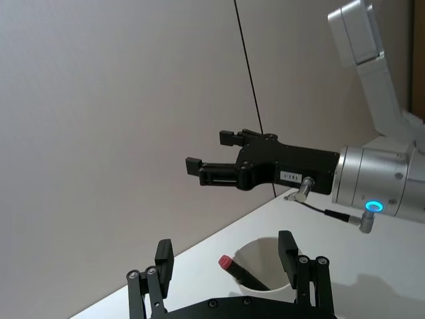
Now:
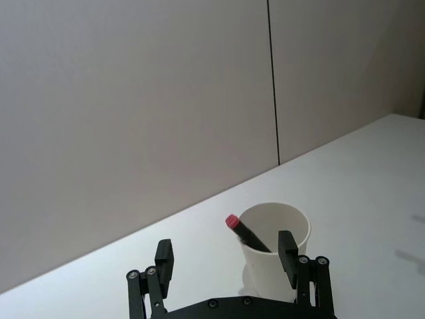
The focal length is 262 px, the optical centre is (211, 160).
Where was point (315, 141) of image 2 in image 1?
hidden
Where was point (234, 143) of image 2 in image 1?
hidden
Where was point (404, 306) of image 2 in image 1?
out of view
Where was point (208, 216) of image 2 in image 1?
[202, 260]
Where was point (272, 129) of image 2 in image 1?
hidden
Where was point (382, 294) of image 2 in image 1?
out of view
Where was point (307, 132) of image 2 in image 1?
hidden
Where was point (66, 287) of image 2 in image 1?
out of view
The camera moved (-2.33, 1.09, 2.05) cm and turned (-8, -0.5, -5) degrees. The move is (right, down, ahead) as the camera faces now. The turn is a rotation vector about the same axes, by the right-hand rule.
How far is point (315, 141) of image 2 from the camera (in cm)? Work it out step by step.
In image 1: hidden, so can't triangulate
Depth ≈ 74.2 cm
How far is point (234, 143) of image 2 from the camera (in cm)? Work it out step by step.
In image 1: hidden, so can't triangulate
Depth ≈ 60.9 cm
